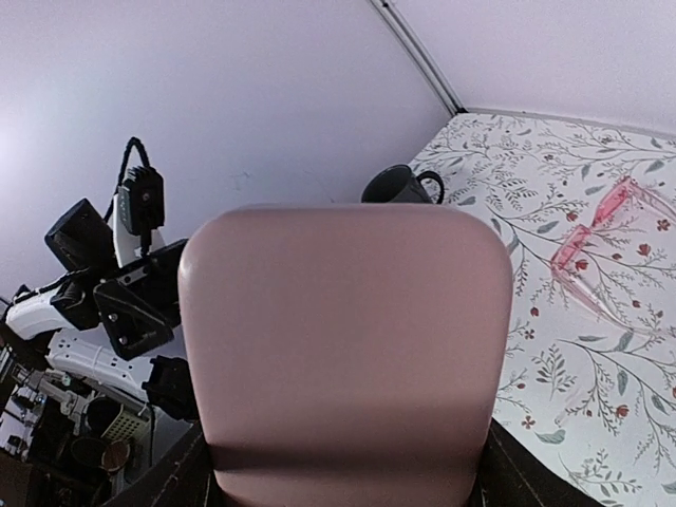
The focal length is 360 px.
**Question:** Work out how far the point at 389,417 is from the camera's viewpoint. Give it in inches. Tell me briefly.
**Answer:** That's 2.8 in.

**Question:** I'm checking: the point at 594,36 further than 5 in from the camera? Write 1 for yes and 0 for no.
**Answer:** 1

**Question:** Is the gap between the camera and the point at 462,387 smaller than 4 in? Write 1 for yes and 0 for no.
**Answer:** 1

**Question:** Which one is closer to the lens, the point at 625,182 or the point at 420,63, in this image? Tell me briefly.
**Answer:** The point at 625,182.

